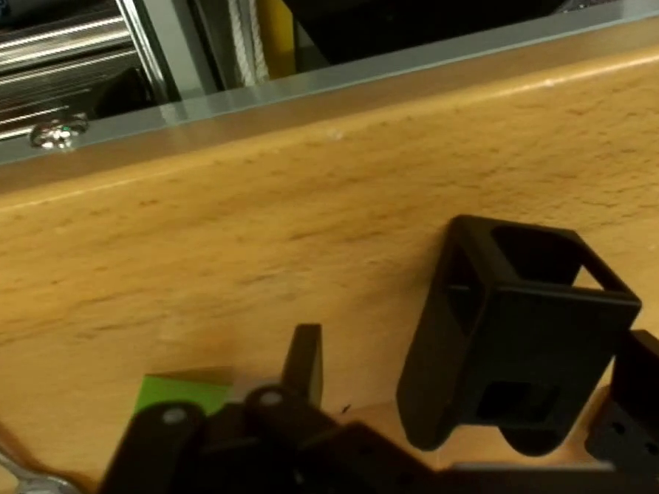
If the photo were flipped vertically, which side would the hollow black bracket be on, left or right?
right
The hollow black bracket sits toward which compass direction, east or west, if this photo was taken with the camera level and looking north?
east
